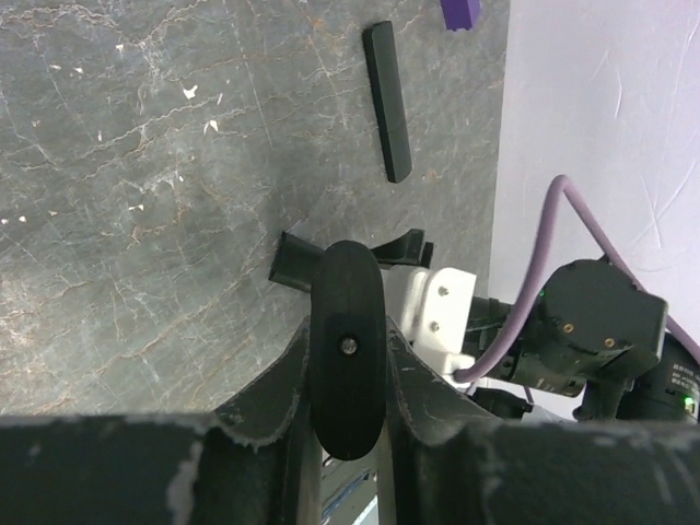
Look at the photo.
So how far away from us is the spot at 151,352 in this picture?
(A) 19.2cm
(B) 29.2cm
Answer: (B) 29.2cm
What's the distance from my viewpoint to the spot at 483,98?
(A) 39.8cm
(B) 13.5cm
(C) 23.2cm
(D) 68.3cm
Answer: (D) 68.3cm
Is the spot at 545,79 or the spot at 148,403 the nearer one?
(A) the spot at 148,403
(B) the spot at 545,79
Answer: (A) the spot at 148,403
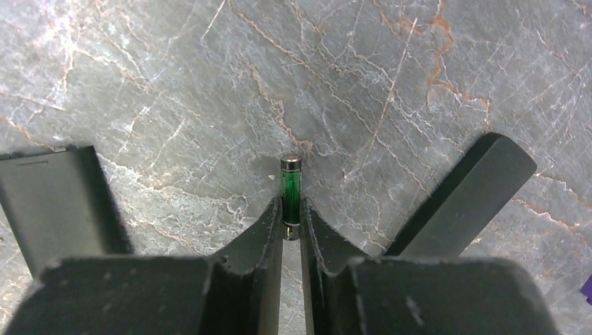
So how far away from us is the spot at 230,320 in this picture?
(A) 5.1cm
(B) 8.1cm
(C) 20.8cm
(D) 13.0cm
Answer: (A) 5.1cm
What's the distance from my viewpoint to the spot at 400,68?
(A) 62.1cm
(B) 14.1cm
(C) 23.1cm
(D) 37.8cm
Answer: (B) 14.1cm
Is the spot at 114,249 or the spot at 534,105 the nearer one?
(A) the spot at 534,105
(B) the spot at 114,249
Answer: (B) the spot at 114,249
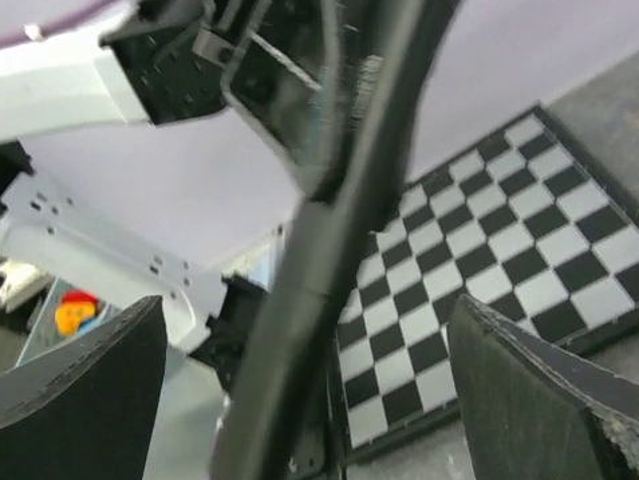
So how far away from us is the spot at 335,63 in this picture?
(A) 33.0cm
(B) 16.2cm
Answer: (B) 16.2cm
What's the distance from my viewpoint to the spot at 60,475?
(A) 4.1cm
(B) 8.6cm
(C) 2.0cm
(D) 17.9cm
Answer: (B) 8.6cm
Is the spot at 342,30 or the spot at 557,50 the nearer one?
(A) the spot at 342,30
(B) the spot at 557,50
Answer: (A) the spot at 342,30
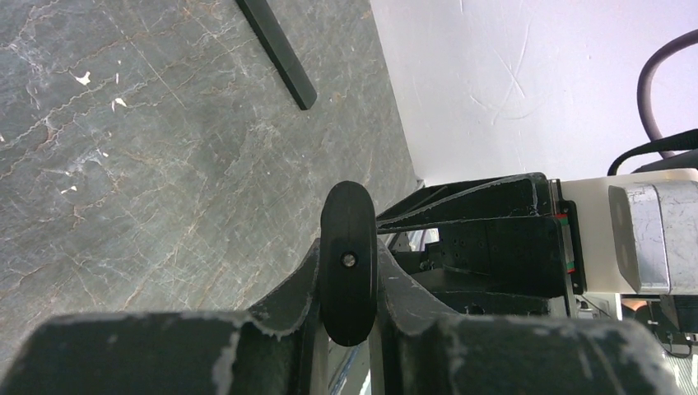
So how far away from us is the spot at 506,169 in this picture?
(A) 169.0cm
(B) 79.2cm
Answer: (B) 79.2cm
What's the distance from my viewpoint to the spot at 528,90?
(A) 130.4cm
(B) 70.6cm
(C) 38.2cm
Answer: (B) 70.6cm
Is the spot at 436,366 or the spot at 670,61 the nearer one?
(A) the spot at 670,61
(B) the spot at 436,366
Answer: (B) the spot at 436,366
